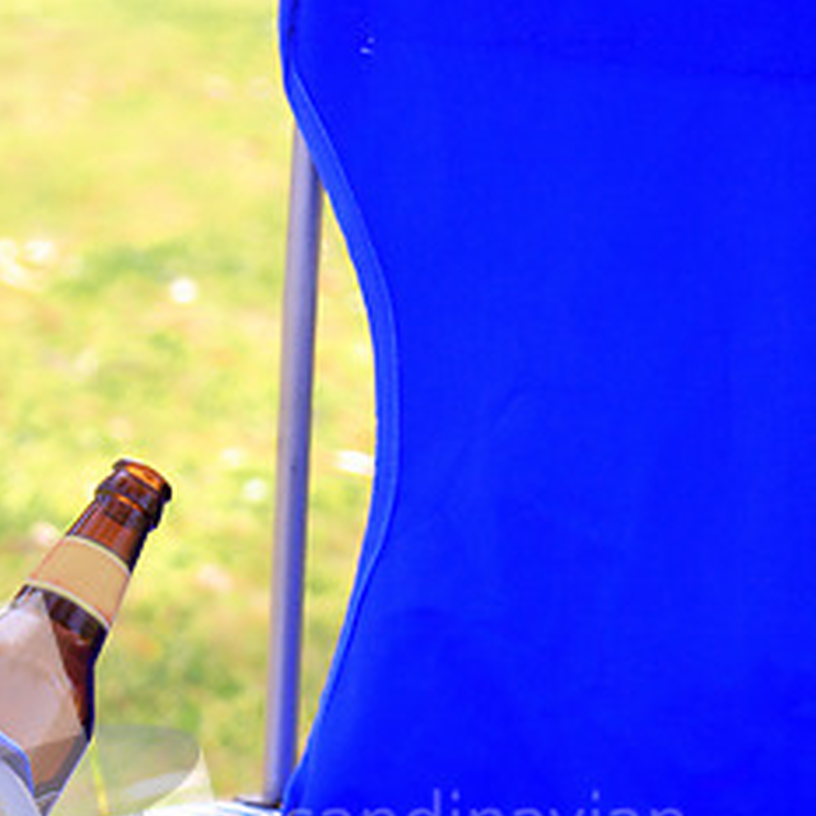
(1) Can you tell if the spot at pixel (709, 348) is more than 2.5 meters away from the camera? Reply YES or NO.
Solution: NO
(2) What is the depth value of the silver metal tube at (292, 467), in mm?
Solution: 1359 millimeters
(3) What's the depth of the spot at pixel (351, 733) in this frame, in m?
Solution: 1.360 meters
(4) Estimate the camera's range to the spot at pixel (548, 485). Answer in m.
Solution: 1.381 meters
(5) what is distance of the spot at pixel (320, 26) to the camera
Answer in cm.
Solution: 134.7 centimeters
